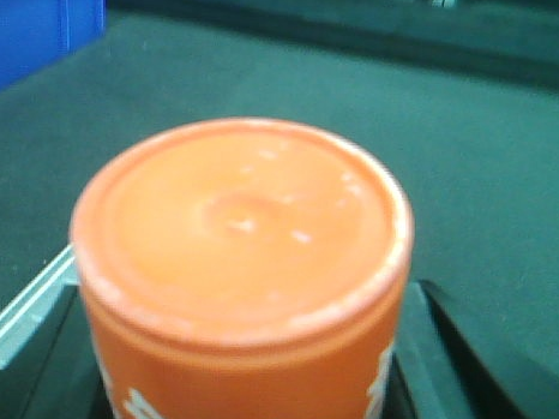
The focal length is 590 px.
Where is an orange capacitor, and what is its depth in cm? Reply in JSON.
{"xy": [240, 240], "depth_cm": 7.5}
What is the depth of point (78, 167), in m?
0.623
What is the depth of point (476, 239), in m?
0.576
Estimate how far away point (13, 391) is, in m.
0.078
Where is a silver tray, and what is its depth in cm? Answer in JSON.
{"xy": [25, 322], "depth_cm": 43.7}
